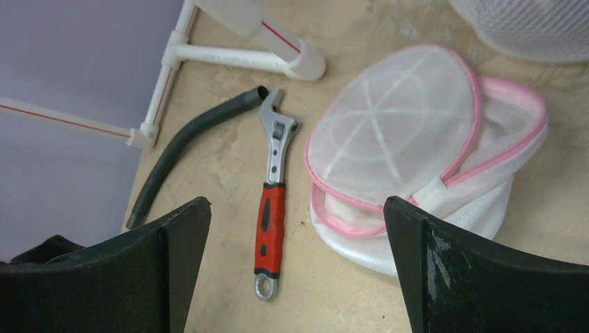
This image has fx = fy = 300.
### Seen through the front of a slide of this image, which side holds the laundry bag located at column 428, row 132, left or right?
right

### Suppose a robot must pull the laundry bag located at column 428, row 132, not push it, so it ends up further off-centre in the image. Which side of the laundry bag located at column 428, row 132 should the gripper hold, right or left?
right

